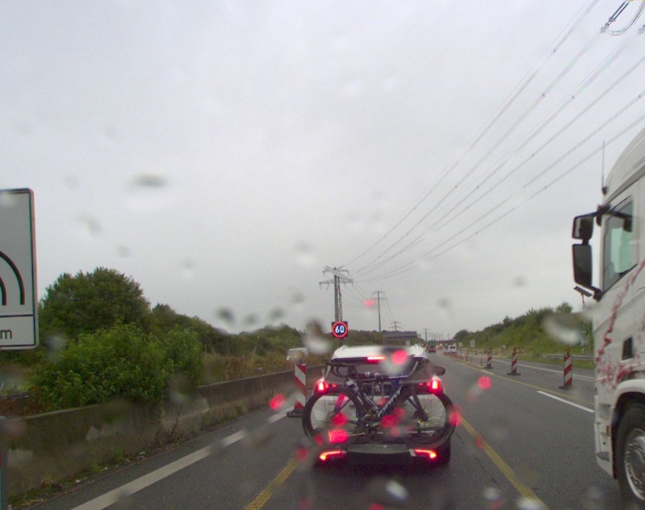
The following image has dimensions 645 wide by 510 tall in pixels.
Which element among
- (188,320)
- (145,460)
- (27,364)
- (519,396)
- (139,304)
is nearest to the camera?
(145,460)

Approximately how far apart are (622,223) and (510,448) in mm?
3953

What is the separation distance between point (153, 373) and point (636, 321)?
22.8 feet

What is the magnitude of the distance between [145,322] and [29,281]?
67.5 m

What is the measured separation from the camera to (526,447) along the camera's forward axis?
741 cm

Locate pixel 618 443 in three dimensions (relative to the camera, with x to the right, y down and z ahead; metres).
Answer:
(2.83, 1.76, 4.77)

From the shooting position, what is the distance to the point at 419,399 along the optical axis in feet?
20.8

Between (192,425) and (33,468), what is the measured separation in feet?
23.9

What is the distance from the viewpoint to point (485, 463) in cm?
659

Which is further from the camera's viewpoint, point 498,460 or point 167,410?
point 167,410

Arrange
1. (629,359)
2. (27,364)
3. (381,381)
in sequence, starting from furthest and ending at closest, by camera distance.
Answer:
(27,364) > (381,381) > (629,359)

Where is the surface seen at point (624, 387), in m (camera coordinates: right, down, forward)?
(2.77, 1.17, 4.64)

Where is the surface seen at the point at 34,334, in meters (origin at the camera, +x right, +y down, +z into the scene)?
(-3.62, 1.05, 7.43)

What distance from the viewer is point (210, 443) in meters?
9.03

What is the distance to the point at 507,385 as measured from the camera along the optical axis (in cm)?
1973

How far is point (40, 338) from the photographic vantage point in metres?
7.38

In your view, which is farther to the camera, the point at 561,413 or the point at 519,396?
the point at 519,396

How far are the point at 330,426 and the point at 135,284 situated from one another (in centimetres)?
7199

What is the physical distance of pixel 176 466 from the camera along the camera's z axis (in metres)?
7.17

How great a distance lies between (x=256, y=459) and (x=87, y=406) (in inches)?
96.1

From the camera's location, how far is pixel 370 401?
5.95 meters

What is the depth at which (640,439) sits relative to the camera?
165 inches

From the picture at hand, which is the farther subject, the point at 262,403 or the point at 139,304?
the point at 139,304
